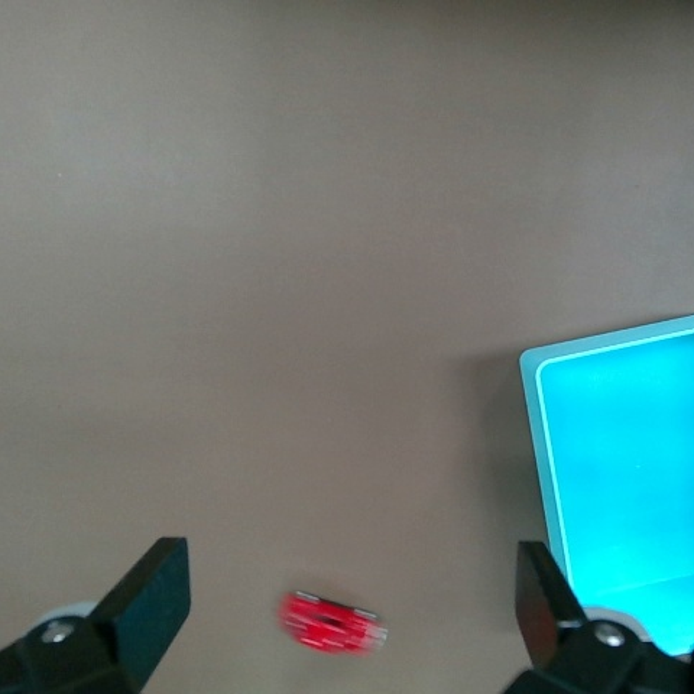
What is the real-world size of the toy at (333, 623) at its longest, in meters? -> 0.128 meters.
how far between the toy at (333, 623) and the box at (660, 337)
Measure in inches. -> 18.5 inches.
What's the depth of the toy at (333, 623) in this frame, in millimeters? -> 639 millimeters.
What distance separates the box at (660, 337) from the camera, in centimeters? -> 50.3 centimeters.
